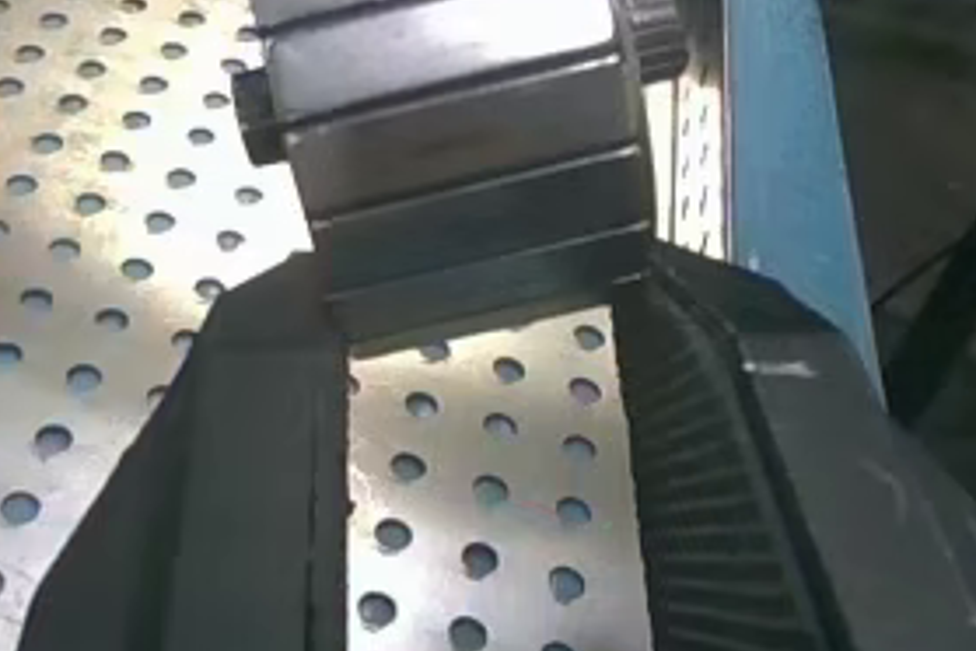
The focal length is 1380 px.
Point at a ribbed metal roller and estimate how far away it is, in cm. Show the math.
Pixel: (446, 64)
Endpoints: (240, 114), (630, 30)
Span in the image = √((630 − 240)² + (114 − 30)²) = 399 px
Physical span ≈ 2.7 cm
Depth = focal length × physical span ÷ span in the image = 1380 × 2.7 ÷ 399 = 9.3 cm
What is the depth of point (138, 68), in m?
0.305
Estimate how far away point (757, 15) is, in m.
0.334
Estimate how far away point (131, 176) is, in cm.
27.7
